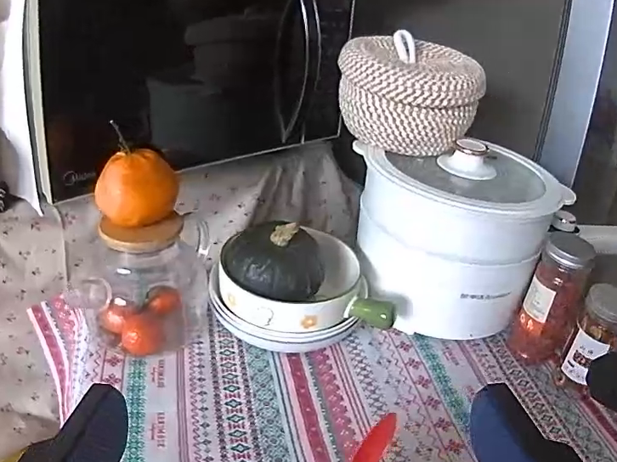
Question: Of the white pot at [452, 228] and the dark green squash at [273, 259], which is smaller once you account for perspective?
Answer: dark green squash

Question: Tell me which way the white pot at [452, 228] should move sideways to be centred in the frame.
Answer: left

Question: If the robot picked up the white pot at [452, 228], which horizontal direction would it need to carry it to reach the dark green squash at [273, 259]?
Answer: left

